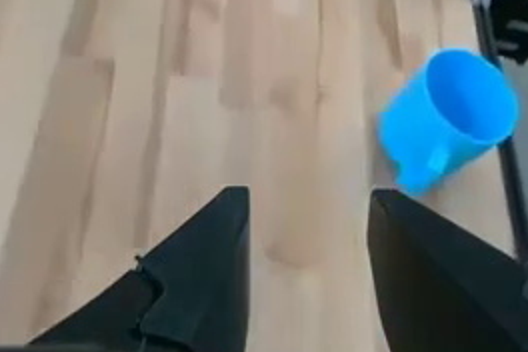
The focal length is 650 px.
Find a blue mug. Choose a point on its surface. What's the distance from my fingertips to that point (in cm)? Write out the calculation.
Where the fingertips would meet: at (313, 215), depth: about 11.0 cm
Blue mug: at (441, 145), depth: about 50.1 cm
Ahead = object depth - fingertip depth = 50.1 - 11.0 = 39.1 cm
Right of the fingertips: about 13.5 cm
Down from the fingertips: about 1.4 cm
Distance = sqrt(ahead^2 + right^2 + down^2) = sqrt(39.1^2 + 13.5^2 + 1.4^2) = 41.4 cm
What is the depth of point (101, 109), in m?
0.504
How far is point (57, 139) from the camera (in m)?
0.481
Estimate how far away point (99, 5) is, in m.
0.550
